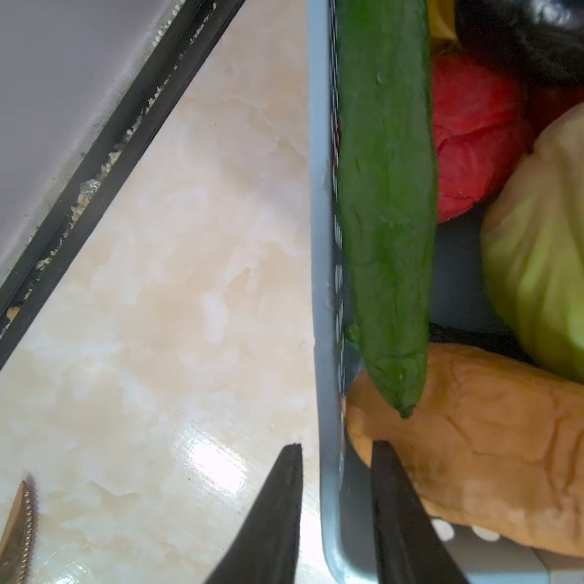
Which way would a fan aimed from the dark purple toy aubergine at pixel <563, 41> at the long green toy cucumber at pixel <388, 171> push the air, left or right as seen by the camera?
left

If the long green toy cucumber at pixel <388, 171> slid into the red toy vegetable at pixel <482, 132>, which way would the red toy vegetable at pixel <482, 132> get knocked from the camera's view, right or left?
right

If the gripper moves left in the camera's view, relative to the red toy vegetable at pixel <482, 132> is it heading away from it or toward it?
away from it

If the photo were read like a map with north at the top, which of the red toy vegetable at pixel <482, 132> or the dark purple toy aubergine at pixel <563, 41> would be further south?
the red toy vegetable

